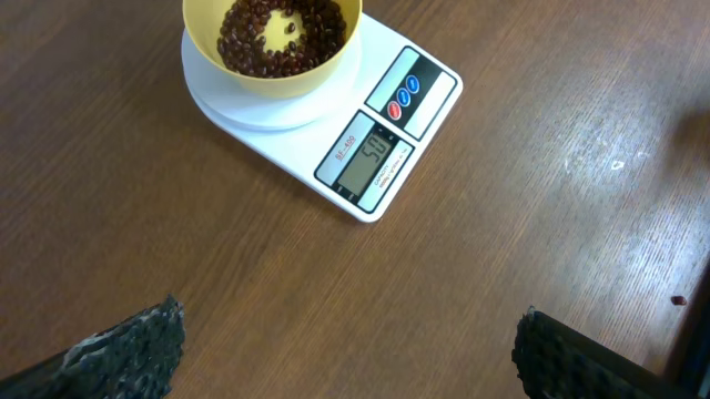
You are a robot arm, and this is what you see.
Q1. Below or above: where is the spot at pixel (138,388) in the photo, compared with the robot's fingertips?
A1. below

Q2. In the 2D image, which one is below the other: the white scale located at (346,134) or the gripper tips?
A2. the gripper tips

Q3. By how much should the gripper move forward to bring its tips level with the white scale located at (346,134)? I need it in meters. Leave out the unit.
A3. 0.212

